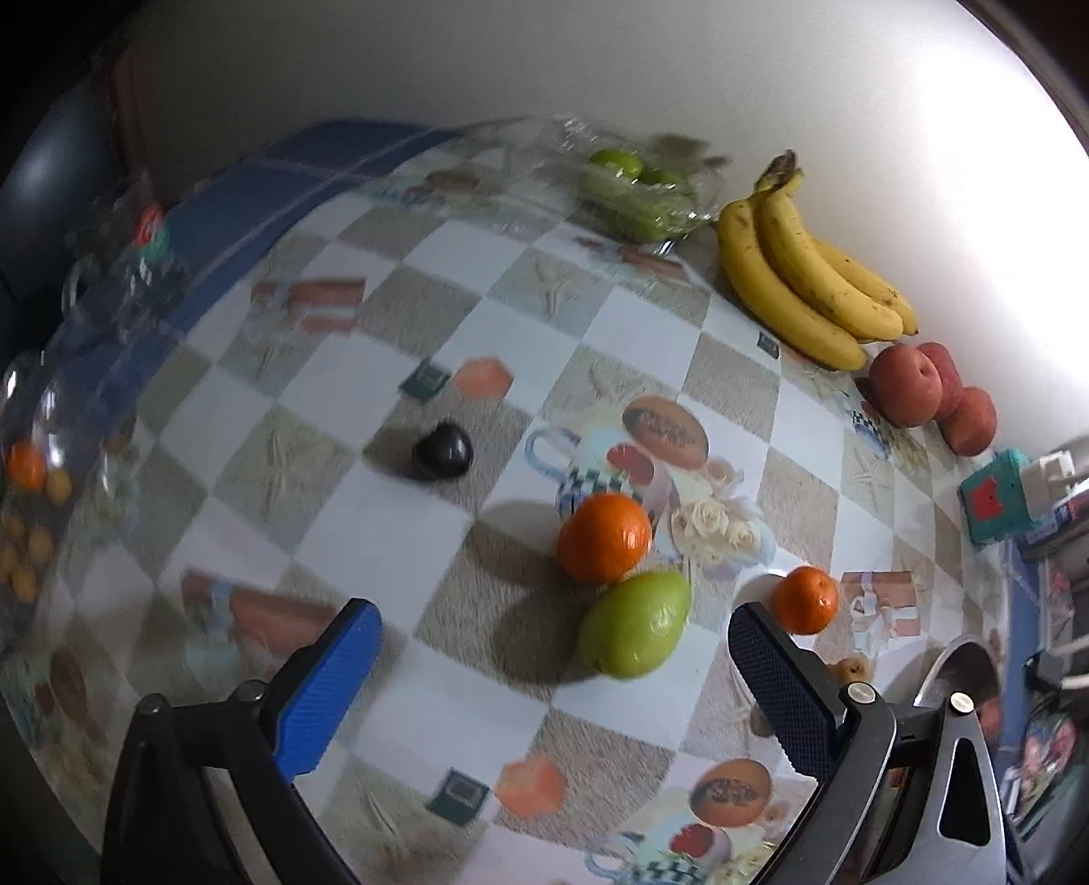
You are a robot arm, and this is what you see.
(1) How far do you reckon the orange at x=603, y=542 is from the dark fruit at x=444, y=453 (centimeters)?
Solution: I get 7.8cm.
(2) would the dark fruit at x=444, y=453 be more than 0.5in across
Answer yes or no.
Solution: Yes.
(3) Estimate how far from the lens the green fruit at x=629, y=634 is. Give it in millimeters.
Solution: Estimated at 146mm.
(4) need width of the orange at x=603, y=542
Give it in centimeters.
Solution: Best guess: 4.0cm.
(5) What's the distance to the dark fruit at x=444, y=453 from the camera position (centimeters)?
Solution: Roughly 17.8cm.
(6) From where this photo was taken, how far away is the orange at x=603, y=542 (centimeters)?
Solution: Somewhere near 15.9cm.
